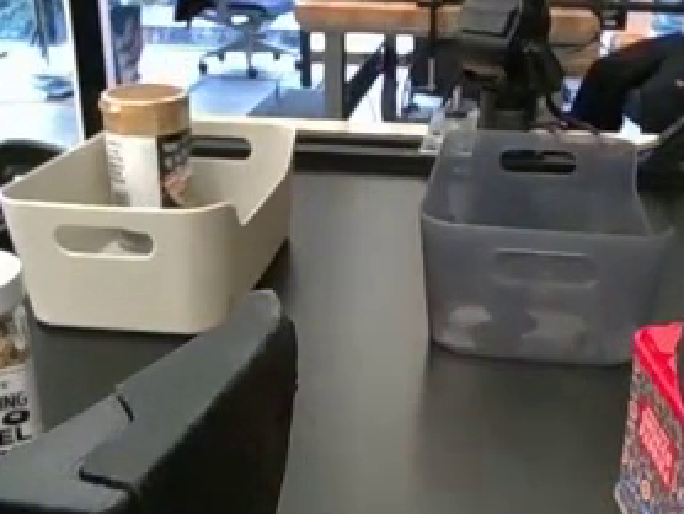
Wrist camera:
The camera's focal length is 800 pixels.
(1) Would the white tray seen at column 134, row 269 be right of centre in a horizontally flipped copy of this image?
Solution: yes
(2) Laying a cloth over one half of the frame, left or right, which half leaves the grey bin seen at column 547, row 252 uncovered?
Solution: left
